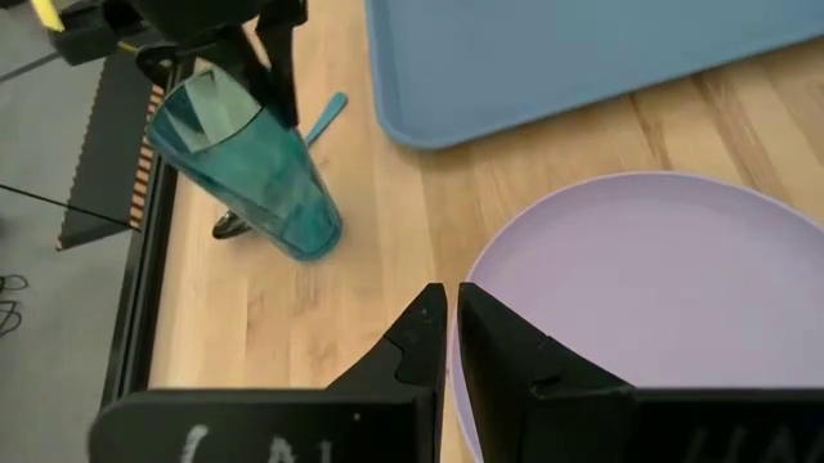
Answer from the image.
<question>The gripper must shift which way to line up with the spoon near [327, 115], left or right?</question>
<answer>left</answer>
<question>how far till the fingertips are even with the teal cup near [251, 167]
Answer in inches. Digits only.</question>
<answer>7.0</answer>
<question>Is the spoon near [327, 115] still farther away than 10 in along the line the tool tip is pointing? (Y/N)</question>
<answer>Y.</answer>
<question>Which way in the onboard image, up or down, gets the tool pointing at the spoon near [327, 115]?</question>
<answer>up</answer>
